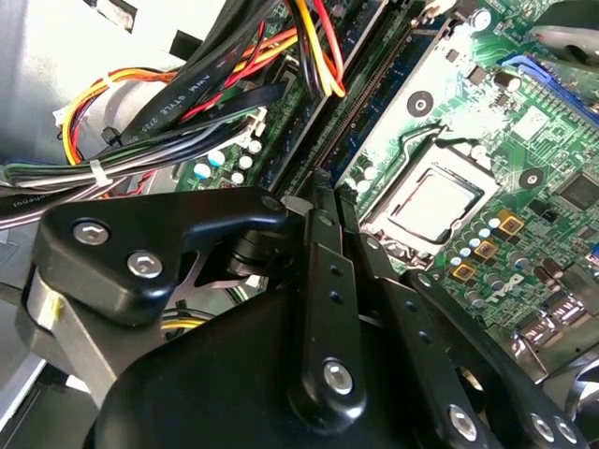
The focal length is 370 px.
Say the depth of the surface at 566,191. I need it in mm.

191mm.

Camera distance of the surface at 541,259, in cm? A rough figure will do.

22cm.

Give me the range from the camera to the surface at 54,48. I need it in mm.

168mm.

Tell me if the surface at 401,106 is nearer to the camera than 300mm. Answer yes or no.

Yes.

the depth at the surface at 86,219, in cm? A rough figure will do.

7cm.

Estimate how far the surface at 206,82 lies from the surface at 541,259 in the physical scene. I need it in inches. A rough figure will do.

8in.

